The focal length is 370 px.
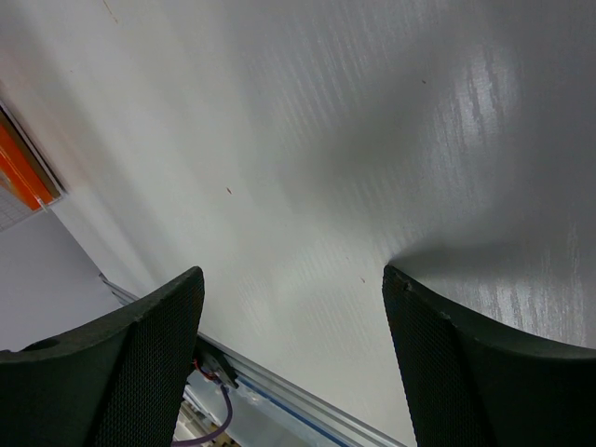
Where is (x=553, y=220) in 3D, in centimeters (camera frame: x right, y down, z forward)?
(6.7, -0.1, 9.4)

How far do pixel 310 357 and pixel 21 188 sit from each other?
1.213 ft

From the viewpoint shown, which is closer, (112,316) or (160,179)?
(112,316)

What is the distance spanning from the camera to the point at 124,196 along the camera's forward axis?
308mm

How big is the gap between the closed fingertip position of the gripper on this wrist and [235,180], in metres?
0.06

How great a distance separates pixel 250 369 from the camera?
0.39 m

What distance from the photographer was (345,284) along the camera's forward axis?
0.569 feet

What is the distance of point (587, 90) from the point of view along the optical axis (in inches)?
2.91

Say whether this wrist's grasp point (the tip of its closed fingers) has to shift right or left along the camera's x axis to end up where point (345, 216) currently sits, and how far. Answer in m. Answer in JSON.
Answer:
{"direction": "right", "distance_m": 0.021}

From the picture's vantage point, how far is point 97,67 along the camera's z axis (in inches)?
7.87

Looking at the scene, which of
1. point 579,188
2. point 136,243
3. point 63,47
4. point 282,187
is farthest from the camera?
point 136,243

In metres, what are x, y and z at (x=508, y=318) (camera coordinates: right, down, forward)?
(0.072, 0.032, 0.123)

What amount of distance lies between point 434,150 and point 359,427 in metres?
0.25

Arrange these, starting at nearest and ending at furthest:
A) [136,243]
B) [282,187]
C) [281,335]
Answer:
[282,187] → [281,335] → [136,243]

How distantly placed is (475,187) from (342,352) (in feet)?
0.49

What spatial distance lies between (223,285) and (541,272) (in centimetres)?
22.2

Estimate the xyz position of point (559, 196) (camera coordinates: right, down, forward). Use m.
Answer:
(0.065, -0.007, 0.089)

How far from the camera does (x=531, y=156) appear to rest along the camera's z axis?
0.09 meters

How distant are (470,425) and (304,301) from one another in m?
0.14

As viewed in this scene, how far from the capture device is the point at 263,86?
0.425 feet

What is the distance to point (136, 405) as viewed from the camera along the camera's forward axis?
85 millimetres

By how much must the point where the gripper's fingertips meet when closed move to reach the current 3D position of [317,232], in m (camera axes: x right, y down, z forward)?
(0.011, -0.017, 0.014)

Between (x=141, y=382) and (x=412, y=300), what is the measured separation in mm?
78

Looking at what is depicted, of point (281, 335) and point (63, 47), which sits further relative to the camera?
point (281, 335)

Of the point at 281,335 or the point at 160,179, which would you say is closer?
the point at 160,179

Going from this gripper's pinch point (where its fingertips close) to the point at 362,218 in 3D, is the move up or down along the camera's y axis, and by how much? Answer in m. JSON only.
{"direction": "up", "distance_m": 0.023}

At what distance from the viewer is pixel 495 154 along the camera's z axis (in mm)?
93
